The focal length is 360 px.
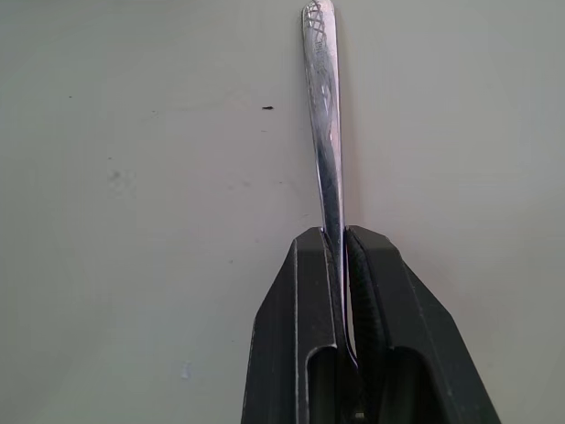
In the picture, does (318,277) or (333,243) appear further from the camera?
(333,243)

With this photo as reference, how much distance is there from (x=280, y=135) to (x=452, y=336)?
3.20 inches

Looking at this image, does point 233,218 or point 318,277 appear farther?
point 233,218

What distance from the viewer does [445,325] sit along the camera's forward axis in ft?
0.207

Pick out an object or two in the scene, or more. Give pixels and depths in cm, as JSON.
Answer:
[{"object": "metal spoon", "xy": [323, 113], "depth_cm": 11.3}]

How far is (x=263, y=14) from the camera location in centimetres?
13.8

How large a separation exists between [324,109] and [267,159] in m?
0.024

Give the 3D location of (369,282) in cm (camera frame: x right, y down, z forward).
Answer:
(1.7, 1.4, 7.0)

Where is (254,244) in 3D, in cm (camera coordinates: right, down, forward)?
(-0.9, 1.0, 11.1)

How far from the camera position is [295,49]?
130 millimetres

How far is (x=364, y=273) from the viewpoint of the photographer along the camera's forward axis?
72mm

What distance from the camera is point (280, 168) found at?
0.117 meters

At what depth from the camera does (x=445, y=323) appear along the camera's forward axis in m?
0.063

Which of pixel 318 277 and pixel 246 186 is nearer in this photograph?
pixel 318 277

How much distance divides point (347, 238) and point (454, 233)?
0.038m

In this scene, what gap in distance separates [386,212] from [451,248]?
0.021 metres

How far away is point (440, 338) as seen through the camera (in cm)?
6.1

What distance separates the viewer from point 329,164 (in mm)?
111
